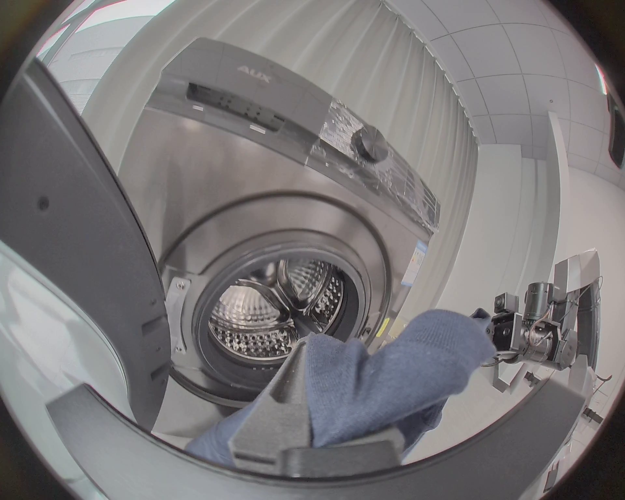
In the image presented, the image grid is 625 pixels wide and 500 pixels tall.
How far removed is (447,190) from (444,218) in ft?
0.934

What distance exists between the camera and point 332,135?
0.641 ft

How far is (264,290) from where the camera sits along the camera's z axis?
1.776 ft

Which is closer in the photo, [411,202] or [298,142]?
[298,142]

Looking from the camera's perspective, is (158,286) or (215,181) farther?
(215,181)

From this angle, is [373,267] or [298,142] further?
[373,267]

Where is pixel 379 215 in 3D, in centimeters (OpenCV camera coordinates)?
(11.5, -5.8, 27.5)

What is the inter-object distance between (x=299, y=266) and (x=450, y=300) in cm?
235.9

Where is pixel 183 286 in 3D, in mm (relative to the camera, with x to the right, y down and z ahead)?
(-164, 47, 181)

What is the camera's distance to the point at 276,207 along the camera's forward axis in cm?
20.9

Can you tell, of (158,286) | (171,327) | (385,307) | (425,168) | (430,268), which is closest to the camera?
(158,286)

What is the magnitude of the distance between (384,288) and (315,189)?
260 mm

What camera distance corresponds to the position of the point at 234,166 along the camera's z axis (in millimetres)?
167

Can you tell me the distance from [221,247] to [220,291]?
0.058 metres

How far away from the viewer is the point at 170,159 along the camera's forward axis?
135 millimetres

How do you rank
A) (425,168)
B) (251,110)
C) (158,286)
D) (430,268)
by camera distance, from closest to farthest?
(158,286) < (251,110) < (425,168) < (430,268)

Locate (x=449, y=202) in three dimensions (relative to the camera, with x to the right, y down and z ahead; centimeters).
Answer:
(142.1, -48.1, 142.2)

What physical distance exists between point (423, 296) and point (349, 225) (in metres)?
1.959

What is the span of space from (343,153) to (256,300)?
509 mm

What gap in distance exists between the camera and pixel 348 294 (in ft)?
1.153

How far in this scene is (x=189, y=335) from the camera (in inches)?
7.80

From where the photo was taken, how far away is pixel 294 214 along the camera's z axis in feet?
0.732

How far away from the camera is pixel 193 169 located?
15.0 cm
